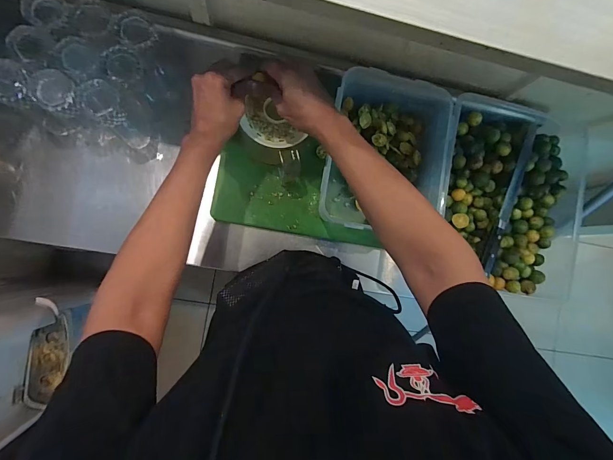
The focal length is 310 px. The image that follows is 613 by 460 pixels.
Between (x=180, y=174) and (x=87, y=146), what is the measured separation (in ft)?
1.076

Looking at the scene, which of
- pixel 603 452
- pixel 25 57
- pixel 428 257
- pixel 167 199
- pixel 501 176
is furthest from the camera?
pixel 501 176

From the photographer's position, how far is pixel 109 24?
0.491 m

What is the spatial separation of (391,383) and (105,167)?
2.047 feet

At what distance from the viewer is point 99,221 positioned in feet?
1.940

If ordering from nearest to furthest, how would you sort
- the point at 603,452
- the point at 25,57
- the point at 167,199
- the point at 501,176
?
the point at 603,452, the point at 167,199, the point at 25,57, the point at 501,176

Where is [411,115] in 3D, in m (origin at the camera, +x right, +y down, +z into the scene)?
(0.217, -0.236, 0.642)

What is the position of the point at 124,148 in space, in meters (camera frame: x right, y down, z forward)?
(-0.348, -0.155, 0.601)

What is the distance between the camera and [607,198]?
666 mm

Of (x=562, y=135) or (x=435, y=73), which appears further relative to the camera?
(x=562, y=135)

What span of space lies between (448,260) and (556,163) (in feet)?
1.544

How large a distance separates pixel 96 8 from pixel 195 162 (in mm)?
318

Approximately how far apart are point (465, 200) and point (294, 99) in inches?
15.77

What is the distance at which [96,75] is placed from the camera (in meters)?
0.490

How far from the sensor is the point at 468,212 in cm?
61.2

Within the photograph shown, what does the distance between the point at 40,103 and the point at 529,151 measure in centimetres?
85.0

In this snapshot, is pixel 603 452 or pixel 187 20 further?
pixel 187 20

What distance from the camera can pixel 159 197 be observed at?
401 mm

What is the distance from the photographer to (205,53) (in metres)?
0.590

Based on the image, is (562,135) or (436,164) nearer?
(436,164)

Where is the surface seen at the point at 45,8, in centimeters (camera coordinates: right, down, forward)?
(-40.1, -34.0, 48.6)

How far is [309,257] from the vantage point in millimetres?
475

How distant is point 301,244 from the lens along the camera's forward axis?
638mm
